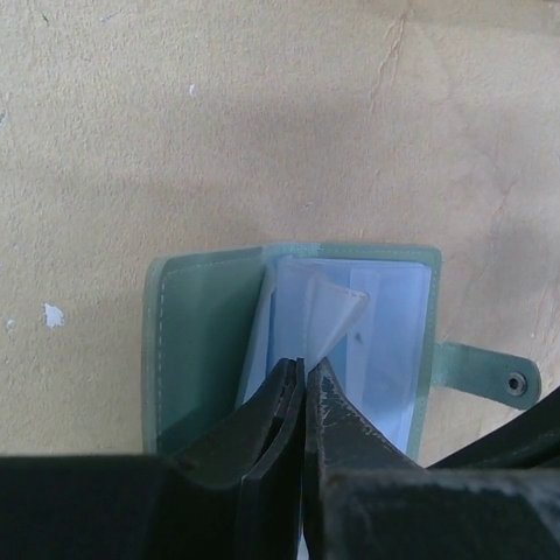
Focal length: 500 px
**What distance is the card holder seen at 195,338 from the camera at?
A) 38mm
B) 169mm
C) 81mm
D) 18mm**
B)

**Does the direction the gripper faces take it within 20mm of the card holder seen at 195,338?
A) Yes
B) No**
B)

